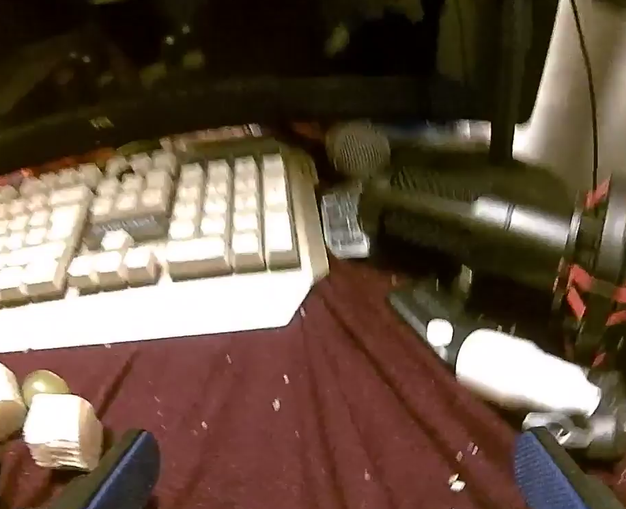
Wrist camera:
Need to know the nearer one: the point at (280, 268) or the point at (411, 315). The point at (411, 315).
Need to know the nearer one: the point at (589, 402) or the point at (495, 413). The point at (589, 402).
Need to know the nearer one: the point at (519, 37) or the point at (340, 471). The point at (340, 471).
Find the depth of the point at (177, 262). 22.3 cm.
